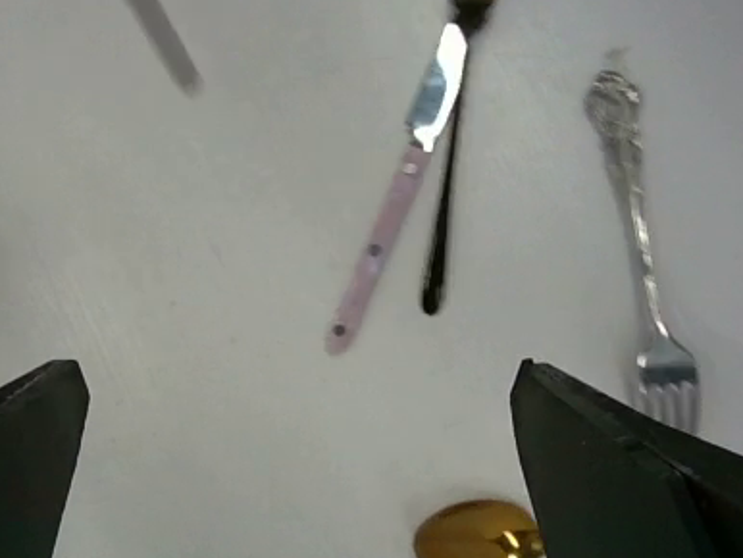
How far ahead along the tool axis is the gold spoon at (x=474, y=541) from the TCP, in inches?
The gold spoon at (x=474, y=541): 2.4 in.
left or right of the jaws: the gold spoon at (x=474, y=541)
For the gold spoon at (x=474, y=541), it's right.
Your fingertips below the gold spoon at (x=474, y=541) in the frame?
No.
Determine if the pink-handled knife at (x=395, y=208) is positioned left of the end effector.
No
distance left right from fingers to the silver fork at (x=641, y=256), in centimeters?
For the silver fork at (x=641, y=256): 17.3 cm right.
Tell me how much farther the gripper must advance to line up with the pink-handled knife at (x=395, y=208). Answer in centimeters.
20.6 cm in the pointing direction.
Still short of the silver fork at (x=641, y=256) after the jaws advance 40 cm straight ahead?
No
